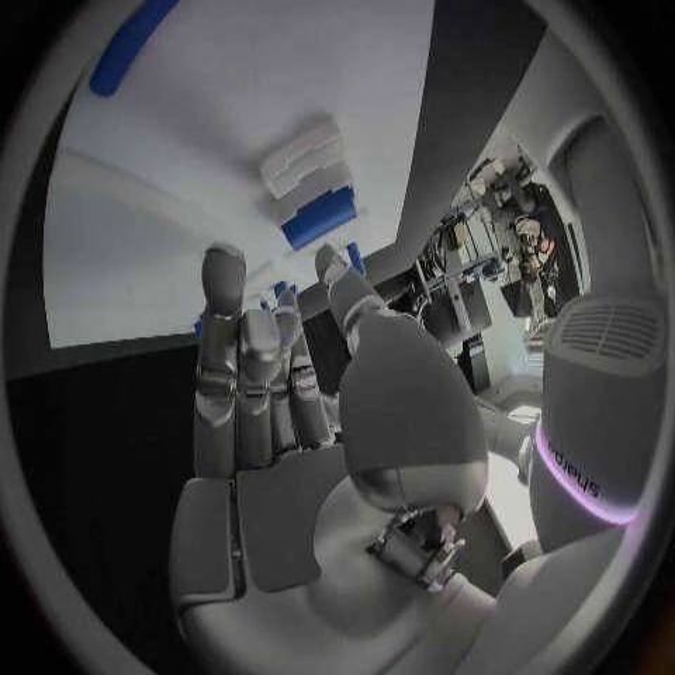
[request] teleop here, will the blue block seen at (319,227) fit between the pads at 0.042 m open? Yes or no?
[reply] yes
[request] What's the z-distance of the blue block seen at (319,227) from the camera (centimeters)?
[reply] The depth is 14.3 cm.
